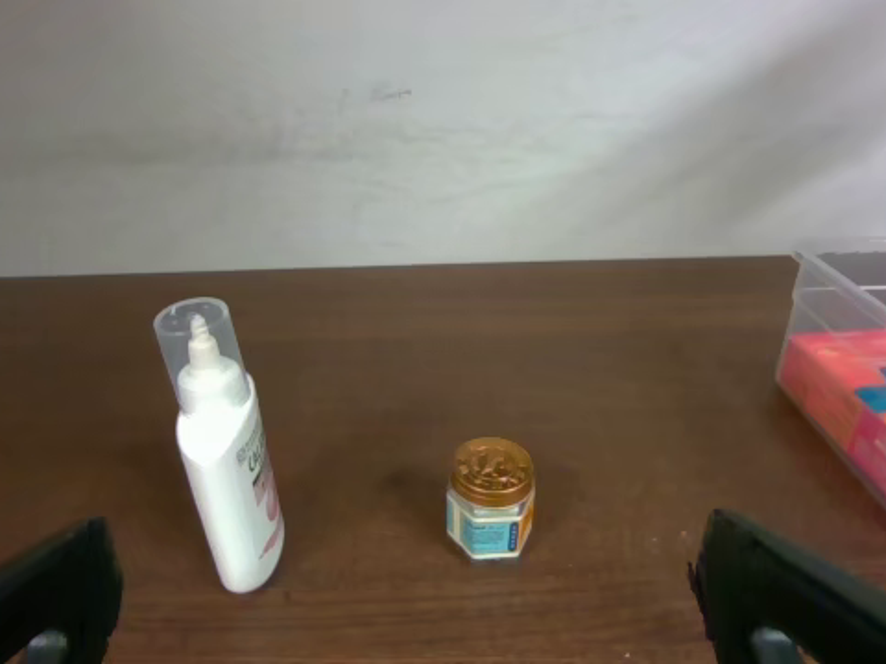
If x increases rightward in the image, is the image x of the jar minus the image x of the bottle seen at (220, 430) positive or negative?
Positive.

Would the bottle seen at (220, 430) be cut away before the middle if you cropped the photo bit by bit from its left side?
Yes.

